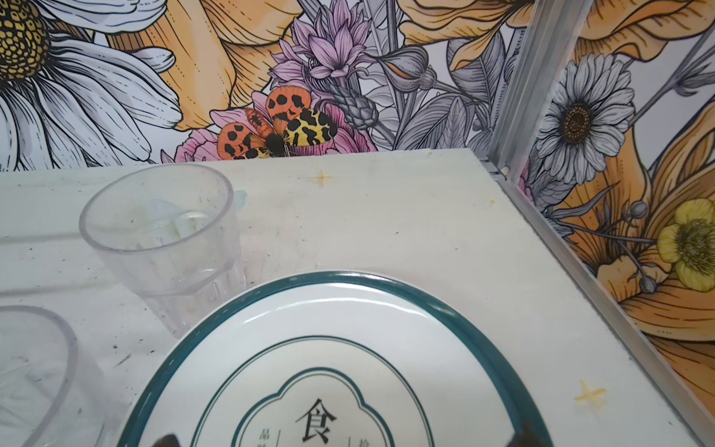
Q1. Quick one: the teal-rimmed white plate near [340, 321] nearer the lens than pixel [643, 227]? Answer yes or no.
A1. Yes

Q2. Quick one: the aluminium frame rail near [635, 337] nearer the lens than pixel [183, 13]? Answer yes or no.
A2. Yes

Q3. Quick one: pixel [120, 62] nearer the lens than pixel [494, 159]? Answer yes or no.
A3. Yes

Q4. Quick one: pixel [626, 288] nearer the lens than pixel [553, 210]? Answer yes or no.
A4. Yes

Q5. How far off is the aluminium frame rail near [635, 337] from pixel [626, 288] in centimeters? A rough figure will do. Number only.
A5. 4

